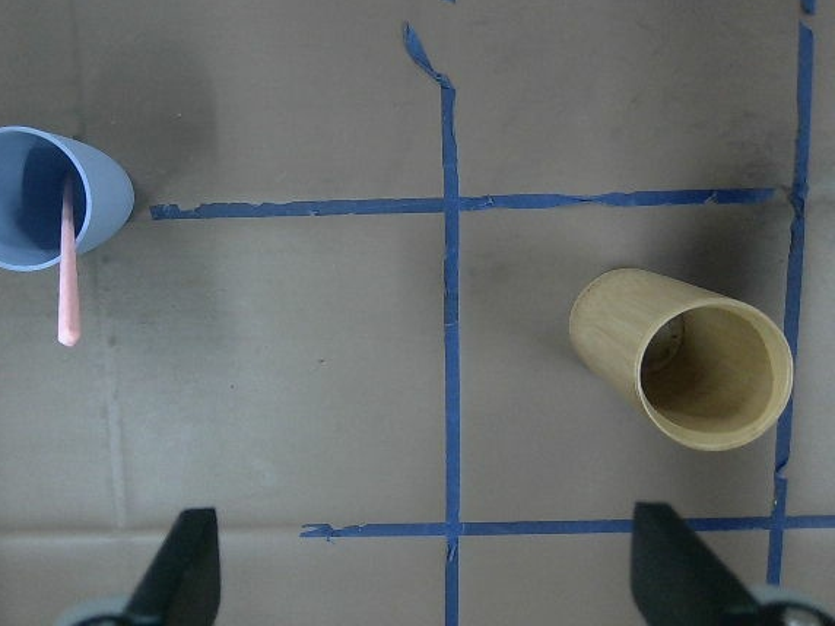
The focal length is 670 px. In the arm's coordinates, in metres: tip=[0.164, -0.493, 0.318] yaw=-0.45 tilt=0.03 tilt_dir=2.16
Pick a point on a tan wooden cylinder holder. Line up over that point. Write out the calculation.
Tan wooden cylinder holder: at (680, 358)
Going straight down, the gripper lands at: (402, 323)
Error right in the picture ~ 0.190 m
Error up in the picture ~ -0.024 m
Picture right, in the arm's axes = (cos(yaw), sin(yaw)) = (cos(-0.45), sin(-0.45)) = (0.900, -0.435)
Picture up, in the arm's axes = (-sin(yaw), cos(yaw)) = (0.435, 0.900)
Move = error right * picture right + error up * picture up = 0.190 * (0.900, -0.435) + (-0.024) * (0.435, 0.900) = (0.161, -0.104) m
New position = tip + move = (0.164, -0.493) + (0.161, -0.104) = (0.325, -0.597) m
Distance to move = sqrt(0.161**2 + (-0.104)**2) = 0.192 m
Lined up already (within 0.02 m)? 0.192 >= 0.02, so no
